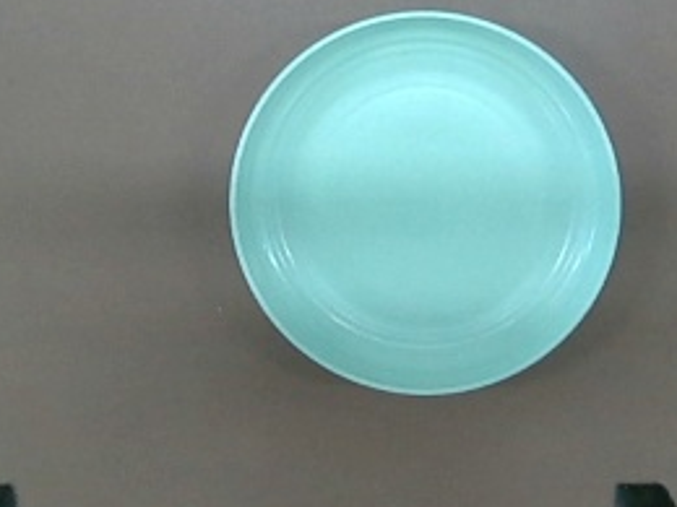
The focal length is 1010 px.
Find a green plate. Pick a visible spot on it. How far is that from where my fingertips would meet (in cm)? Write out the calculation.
Where the fingertips would meet: at (319, 506), depth ≈ 16.4 cm
Green plate: at (423, 178), depth ≈ 52.9 cm
Forward = object depth − fingertip depth = 52.9 − 16.4 = 36.5 cm
Right of the fingertips ≈ 3.1 cm
Down from the fingertips ≈ -3.5 cm
Total distance = √(forward² + right² + down²) = √(36.5² + 3.1² + (-3.5)²) = 36.8 cm
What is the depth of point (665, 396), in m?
0.54
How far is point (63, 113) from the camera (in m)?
0.54
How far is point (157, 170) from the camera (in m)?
0.54
